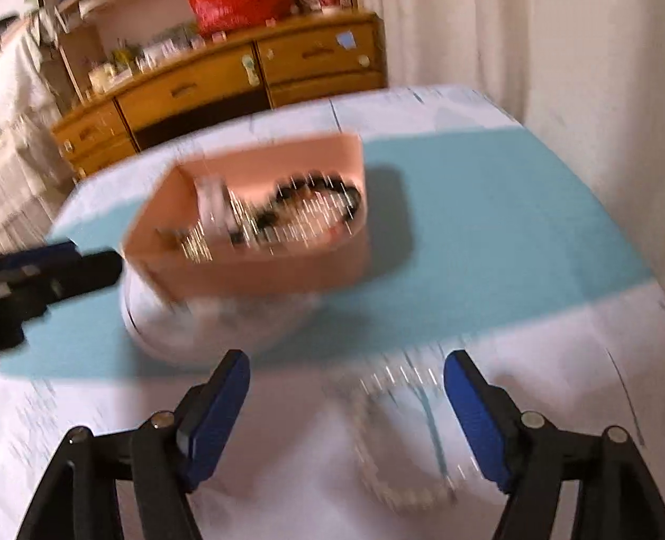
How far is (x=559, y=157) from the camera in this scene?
26.3 centimetres

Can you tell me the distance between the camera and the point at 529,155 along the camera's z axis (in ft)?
0.876

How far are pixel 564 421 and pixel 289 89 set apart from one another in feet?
3.240

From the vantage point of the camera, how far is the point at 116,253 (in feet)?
0.402

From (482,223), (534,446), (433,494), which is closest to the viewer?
(534,446)

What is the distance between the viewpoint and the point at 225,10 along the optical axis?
738 mm

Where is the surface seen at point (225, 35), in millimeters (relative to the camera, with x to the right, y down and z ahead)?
(-367, -775, 821)

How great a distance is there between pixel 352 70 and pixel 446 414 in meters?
0.943

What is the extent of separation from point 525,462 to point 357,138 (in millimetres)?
232

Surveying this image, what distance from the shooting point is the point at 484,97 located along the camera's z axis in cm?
36.5

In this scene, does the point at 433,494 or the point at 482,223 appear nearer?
the point at 433,494

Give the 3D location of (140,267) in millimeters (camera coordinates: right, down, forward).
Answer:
(-125, -1, 184)

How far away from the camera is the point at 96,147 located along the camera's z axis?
874 mm

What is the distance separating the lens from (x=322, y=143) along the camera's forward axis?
25.1cm

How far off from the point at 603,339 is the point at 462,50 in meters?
0.516

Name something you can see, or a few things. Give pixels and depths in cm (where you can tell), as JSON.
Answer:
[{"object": "teal band", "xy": [494, 220]}, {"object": "black bead bracelet", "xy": [324, 199]}, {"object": "pearl necklace", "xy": [398, 454]}, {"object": "round white box", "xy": [198, 327], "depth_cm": 20.4}, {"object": "pink tray", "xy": [251, 274], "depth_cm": 18.7}, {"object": "wooden desk", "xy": [239, 79], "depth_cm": 80.5}]

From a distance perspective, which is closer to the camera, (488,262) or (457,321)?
(457,321)

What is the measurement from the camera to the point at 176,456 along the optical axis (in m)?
0.064
